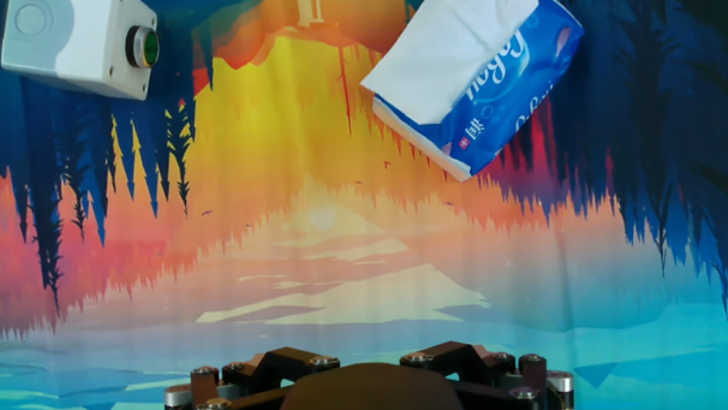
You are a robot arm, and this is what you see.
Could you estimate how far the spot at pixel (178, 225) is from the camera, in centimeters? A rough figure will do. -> The distance between the lens and the spot at pixel (178, 225) is 44 cm.
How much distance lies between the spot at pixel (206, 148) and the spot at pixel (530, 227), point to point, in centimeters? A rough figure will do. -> The estimated distance from the spot at pixel (530, 227) to the spot at pixel (206, 148) is 27 cm.
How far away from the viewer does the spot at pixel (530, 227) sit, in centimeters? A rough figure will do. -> Relative to the camera, the spot at pixel (530, 227) sits at a depth of 44 cm.
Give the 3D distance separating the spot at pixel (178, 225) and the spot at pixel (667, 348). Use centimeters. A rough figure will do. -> As the crow flies, the spot at pixel (178, 225) to the spot at pixel (667, 348) is 41 cm.
